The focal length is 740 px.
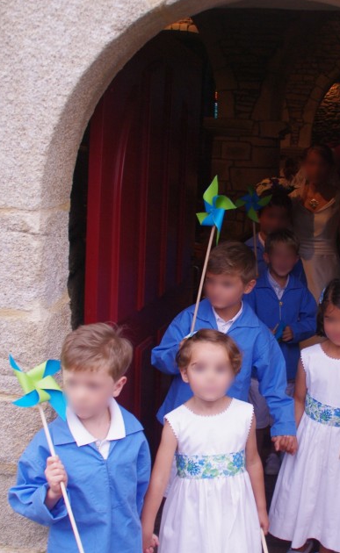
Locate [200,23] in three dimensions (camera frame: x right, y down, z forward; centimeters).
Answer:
(37, -304, 904)

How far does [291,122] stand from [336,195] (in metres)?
6.74

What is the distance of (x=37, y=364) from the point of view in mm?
2719

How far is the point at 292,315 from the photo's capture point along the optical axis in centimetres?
401

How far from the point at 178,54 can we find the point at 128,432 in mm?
2266

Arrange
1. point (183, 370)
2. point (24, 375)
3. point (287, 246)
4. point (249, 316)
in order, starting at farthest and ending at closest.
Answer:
point (287, 246) > point (249, 316) > point (183, 370) > point (24, 375)

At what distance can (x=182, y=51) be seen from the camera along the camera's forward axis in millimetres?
4046

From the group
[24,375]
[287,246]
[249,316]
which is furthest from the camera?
[287,246]

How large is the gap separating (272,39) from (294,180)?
4388mm

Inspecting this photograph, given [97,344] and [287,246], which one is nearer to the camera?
[97,344]

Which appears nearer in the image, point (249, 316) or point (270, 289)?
point (249, 316)

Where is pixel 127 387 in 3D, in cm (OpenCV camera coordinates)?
(-20, 53, 351)

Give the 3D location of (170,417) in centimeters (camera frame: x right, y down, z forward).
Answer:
(0, 51, 267)

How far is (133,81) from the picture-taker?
3289mm

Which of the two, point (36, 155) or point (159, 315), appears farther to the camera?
point (159, 315)

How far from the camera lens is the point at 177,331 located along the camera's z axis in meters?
3.18

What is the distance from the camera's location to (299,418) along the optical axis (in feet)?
10.9

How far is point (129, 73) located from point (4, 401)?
148cm

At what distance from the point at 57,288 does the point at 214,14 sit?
681 cm

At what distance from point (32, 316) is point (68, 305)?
235mm

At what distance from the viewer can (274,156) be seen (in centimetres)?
909

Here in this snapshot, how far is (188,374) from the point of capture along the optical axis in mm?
2652

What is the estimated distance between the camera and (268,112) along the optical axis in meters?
9.11
